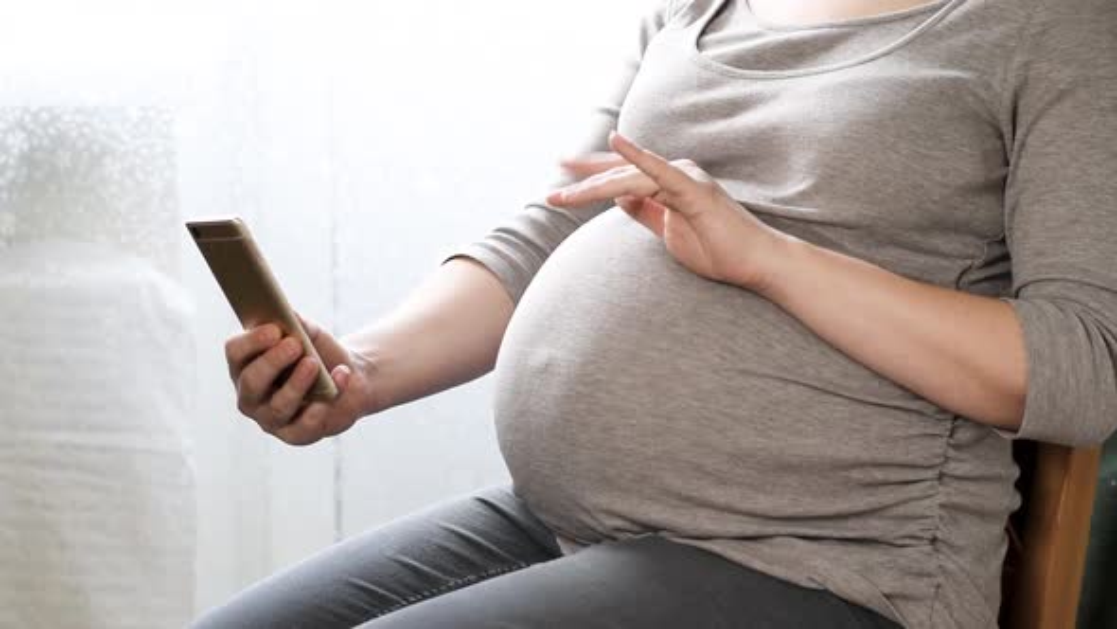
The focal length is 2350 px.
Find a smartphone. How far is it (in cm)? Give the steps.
Position in the image: (252, 287)
Edges: (203, 218), (334, 398)
Size in the image = √((334 − 203)² + (398 − 218)²) = 223 px
Real size ≈ 14.0 cm
Depth = focal length × real size / size in the image = 2350 × 14.0 / 223 = 147.5 cm
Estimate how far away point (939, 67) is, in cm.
146.9
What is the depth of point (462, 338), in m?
1.682
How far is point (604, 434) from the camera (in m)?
1.452
